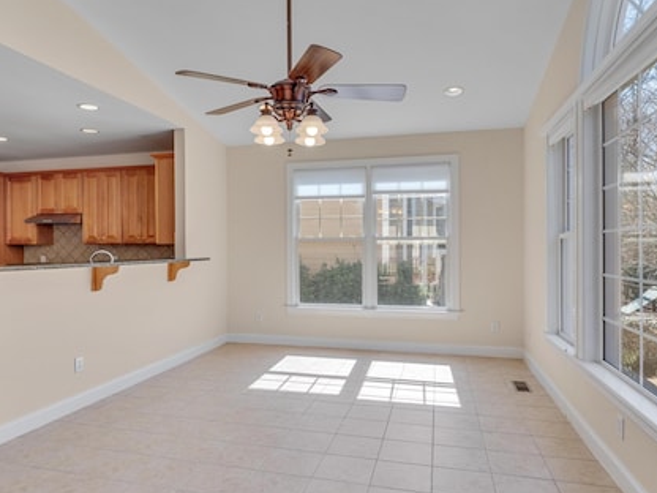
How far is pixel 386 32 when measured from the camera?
3581 millimetres

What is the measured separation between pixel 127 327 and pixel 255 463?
2070 millimetres

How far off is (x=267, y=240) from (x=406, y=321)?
203cm

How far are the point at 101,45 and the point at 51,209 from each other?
291 centimetres

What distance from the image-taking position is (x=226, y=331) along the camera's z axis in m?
5.99

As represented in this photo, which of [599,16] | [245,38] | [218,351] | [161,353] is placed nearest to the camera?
[599,16]

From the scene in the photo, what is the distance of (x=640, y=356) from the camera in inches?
101

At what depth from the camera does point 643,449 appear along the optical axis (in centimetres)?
226

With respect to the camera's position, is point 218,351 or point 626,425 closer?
point 626,425

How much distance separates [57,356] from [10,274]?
2.50 ft

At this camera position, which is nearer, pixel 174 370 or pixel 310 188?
pixel 174 370

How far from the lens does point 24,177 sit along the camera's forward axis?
5.70 metres

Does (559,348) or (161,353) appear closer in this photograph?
(559,348)

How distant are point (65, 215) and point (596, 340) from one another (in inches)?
224

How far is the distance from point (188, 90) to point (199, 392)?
112 inches

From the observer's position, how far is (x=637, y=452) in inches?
91.7

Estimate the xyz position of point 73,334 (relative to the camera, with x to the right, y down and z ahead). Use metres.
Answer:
(-2.06, 0.71, 3.51)

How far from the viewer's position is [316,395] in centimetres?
396

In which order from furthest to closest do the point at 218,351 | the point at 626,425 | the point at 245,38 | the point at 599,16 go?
the point at 218,351, the point at 245,38, the point at 599,16, the point at 626,425

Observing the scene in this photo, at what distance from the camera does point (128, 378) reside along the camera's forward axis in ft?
13.4

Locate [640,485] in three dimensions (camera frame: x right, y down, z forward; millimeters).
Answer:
(1510, 1168, 2287)

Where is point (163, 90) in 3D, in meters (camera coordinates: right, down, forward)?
(-1.60, -1.50, 4.31)

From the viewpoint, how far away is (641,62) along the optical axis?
2.36m
